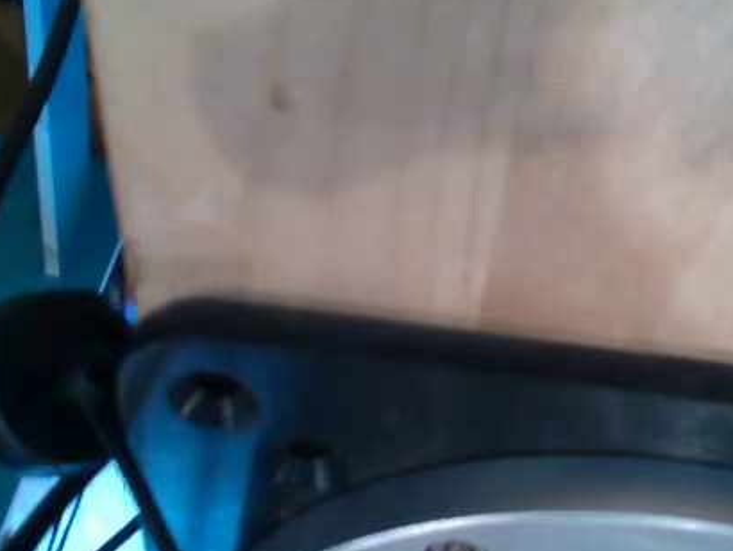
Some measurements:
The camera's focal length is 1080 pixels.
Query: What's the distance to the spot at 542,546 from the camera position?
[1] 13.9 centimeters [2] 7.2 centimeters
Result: [1] 13.9 centimeters
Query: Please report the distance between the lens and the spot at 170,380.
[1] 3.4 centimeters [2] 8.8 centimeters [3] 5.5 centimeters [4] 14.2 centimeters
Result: [4] 14.2 centimeters
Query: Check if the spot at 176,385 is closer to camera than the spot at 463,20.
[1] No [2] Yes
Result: [1] No
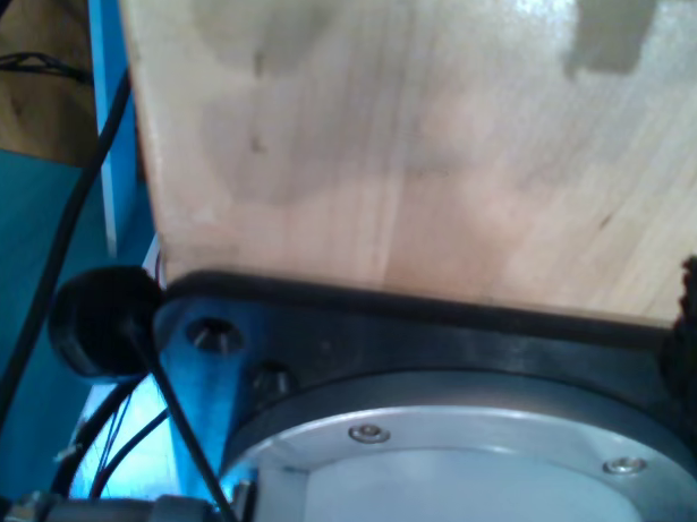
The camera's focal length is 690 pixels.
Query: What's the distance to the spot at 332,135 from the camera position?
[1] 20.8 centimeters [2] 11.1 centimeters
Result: [2] 11.1 centimeters
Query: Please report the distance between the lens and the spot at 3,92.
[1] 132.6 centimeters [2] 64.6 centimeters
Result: [1] 132.6 centimeters
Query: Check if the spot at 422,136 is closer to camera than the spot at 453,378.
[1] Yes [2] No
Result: [1] Yes
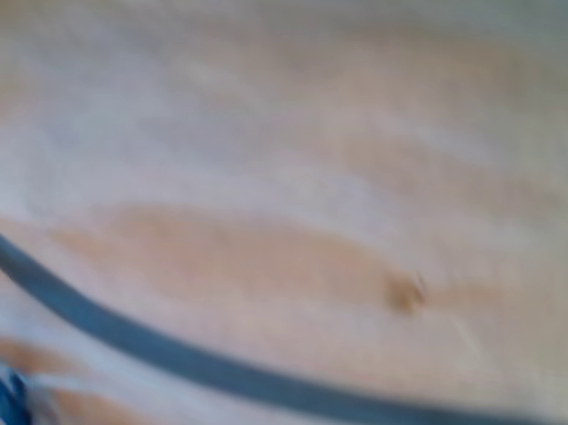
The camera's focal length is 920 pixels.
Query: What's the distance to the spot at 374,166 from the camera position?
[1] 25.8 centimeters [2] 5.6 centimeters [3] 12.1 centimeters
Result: [1] 25.8 centimeters
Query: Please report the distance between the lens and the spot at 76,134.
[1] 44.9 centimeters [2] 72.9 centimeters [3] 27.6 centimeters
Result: [3] 27.6 centimeters
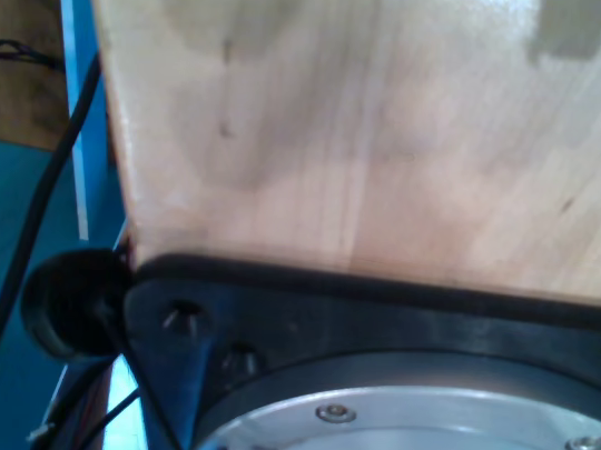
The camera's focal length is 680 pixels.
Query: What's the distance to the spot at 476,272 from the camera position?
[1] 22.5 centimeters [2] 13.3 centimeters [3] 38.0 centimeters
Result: [2] 13.3 centimeters
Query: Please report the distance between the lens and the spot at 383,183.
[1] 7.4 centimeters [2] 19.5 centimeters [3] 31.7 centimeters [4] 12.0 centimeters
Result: [4] 12.0 centimeters
